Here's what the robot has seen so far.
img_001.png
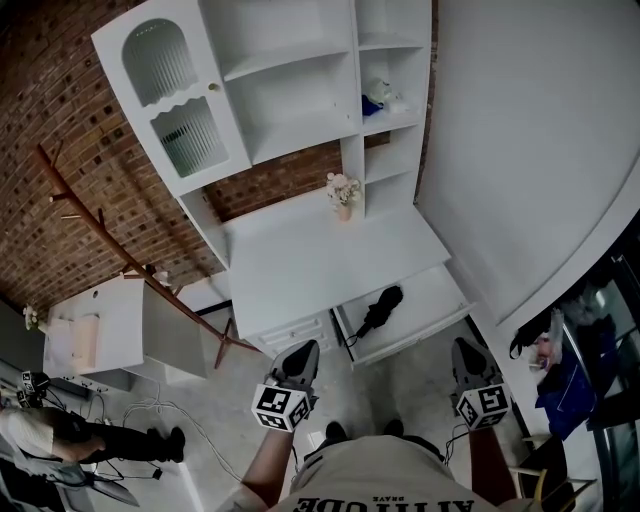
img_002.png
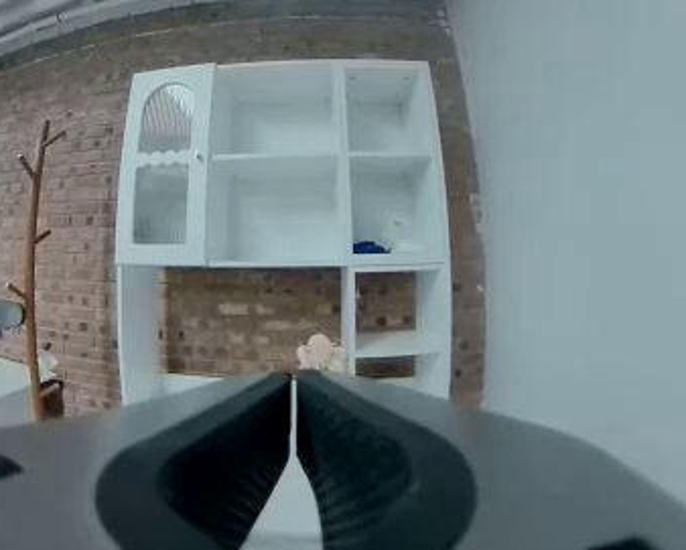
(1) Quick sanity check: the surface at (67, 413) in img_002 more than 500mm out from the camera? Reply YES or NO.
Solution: YES
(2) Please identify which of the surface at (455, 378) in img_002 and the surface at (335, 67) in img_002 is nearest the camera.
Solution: the surface at (335, 67) in img_002
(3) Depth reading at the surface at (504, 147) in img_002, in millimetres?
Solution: ~1037mm
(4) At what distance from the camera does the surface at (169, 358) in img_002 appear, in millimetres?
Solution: ~1122mm
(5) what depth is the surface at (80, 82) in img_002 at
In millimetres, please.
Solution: ~1000mm
